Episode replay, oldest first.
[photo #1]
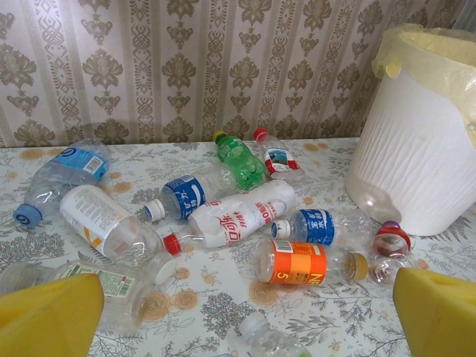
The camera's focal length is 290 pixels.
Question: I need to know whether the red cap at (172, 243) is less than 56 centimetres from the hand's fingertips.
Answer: yes

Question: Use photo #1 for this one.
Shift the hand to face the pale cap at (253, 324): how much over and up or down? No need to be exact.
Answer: Getting the TCP in line with the pale cap at (253, 324) takes 1 centimetre to the right and 21 centimetres down.

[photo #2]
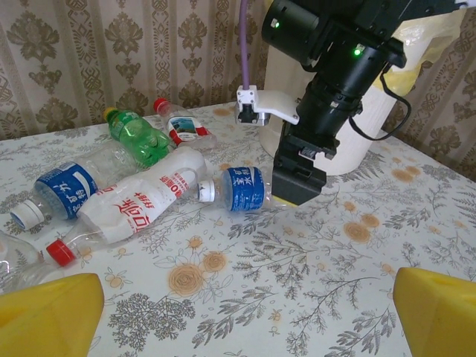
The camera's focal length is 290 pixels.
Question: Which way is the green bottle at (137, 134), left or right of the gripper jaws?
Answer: To grasp the green bottle at (137, 134), the jaws have to slide left.

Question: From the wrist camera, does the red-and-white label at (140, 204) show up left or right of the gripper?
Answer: Horizontally, the red-and-white label at (140, 204) is offset from the gripper to the left.

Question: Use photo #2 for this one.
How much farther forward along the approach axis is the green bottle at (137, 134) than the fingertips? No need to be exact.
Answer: Counting only the direction the gripper points, the green bottle at (137, 134) is ahead of the jaw tips by 38 centimetres.

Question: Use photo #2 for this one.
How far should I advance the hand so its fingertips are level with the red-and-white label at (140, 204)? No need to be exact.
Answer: Ignoring sideways offset, the red-and-white label at (140, 204) is ahead of the fingertips along the gripper's pointing direction by 25 centimetres.

